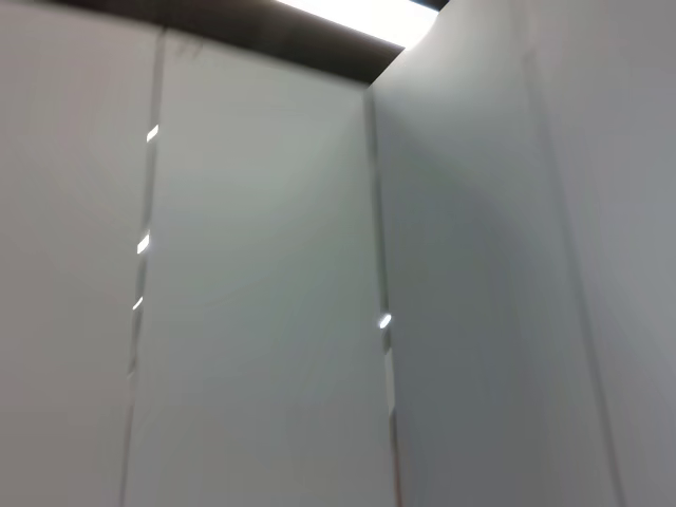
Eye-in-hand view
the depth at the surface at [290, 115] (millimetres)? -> 1156 mm
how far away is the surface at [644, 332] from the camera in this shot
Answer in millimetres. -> 661 mm
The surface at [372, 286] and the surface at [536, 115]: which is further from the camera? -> The surface at [372, 286]
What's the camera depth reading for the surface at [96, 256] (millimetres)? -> 913 mm
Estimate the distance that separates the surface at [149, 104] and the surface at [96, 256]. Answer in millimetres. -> 277 mm
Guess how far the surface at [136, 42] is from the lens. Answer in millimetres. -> 1064 mm
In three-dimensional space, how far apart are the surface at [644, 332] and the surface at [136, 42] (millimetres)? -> 878 mm
